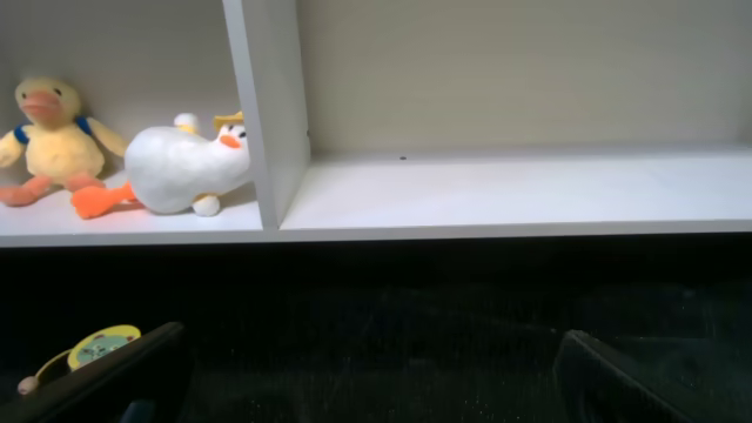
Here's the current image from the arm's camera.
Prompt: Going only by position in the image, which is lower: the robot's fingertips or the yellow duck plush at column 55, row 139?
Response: the robot's fingertips

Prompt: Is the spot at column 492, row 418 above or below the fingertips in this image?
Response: below

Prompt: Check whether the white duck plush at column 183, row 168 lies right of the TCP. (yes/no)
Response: no

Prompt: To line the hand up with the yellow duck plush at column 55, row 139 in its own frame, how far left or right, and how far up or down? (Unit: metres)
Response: left: 0.32, down: 0.04

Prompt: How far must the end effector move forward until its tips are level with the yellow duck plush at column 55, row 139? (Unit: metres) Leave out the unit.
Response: 0.29

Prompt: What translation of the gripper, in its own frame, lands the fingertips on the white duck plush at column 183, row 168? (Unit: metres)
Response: left: 0.17, down: 0.05, forward: 0.23

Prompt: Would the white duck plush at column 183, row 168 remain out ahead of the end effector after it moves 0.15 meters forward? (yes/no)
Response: yes

